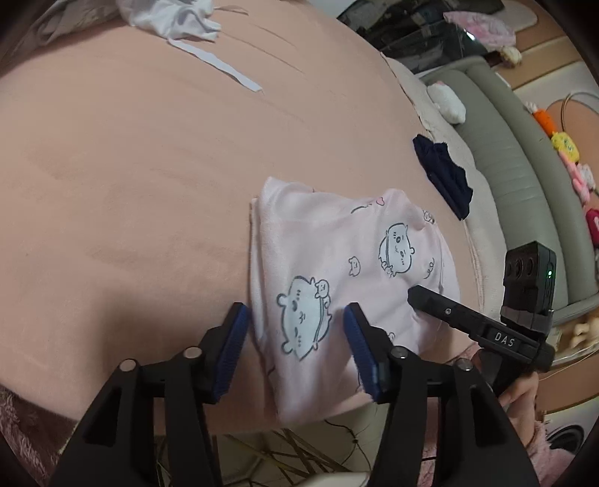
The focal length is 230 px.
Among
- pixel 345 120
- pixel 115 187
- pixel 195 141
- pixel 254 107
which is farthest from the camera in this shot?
pixel 345 120

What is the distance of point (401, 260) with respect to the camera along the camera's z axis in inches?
6.24

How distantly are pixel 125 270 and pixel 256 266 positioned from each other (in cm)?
6.7

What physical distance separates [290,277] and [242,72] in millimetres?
201

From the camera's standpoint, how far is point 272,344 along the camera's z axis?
107mm

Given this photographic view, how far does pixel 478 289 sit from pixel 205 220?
571 millimetres

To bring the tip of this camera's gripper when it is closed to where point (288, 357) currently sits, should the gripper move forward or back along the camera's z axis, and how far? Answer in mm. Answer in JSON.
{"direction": "back", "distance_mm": 27}

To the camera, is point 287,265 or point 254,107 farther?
point 254,107

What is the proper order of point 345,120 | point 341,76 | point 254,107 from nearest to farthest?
point 254,107 < point 345,120 < point 341,76

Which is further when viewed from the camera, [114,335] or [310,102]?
[310,102]

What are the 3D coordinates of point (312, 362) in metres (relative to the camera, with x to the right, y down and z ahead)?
(0.009, 0.057, 0.108)

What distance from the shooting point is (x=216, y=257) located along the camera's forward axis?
4.49 inches

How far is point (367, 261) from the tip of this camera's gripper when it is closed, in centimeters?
5.4

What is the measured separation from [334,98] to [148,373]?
33.5 centimetres

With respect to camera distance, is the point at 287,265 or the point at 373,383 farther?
the point at 287,265

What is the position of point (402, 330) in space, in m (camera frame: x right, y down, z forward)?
(0.080, 0.061, 0.154)

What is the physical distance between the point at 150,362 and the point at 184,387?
0.041 metres

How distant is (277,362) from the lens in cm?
10.3

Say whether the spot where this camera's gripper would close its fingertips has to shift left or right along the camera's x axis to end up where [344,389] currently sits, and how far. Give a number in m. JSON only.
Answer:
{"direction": "right", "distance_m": 0.029}

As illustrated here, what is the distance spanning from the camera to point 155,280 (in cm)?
9.2

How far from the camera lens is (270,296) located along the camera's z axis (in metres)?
0.109

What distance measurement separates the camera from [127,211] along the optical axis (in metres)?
0.091

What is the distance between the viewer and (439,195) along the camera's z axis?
41.6 cm

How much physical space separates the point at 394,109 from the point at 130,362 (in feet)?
1.984

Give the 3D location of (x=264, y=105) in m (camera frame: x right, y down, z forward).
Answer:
(-0.028, -0.126, 0.174)

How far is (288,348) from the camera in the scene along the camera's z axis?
0.104 m

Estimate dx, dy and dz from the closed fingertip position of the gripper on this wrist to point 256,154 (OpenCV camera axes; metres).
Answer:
(-0.028, -0.101, 0.021)
